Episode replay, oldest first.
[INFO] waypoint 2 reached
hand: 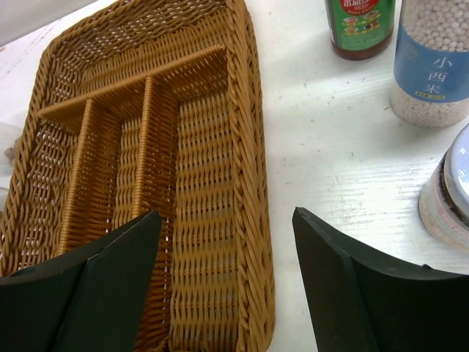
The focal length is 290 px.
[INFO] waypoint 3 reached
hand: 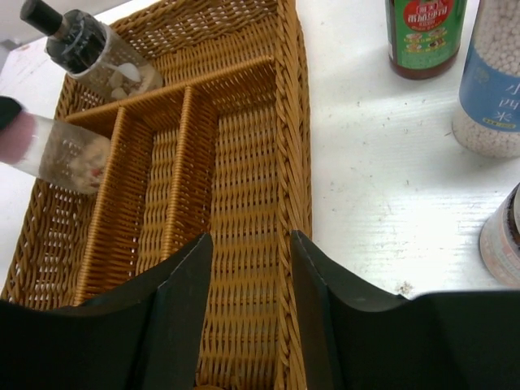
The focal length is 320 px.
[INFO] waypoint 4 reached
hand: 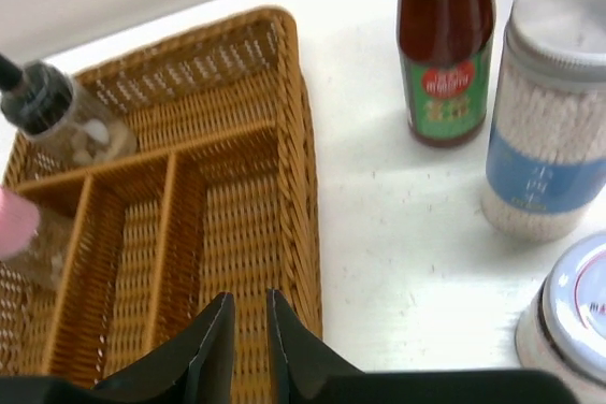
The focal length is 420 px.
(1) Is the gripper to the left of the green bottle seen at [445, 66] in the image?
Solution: yes
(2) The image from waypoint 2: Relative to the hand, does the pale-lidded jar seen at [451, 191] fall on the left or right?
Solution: right
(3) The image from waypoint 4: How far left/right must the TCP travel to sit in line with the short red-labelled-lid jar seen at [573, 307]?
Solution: right: 12.2 centimetres
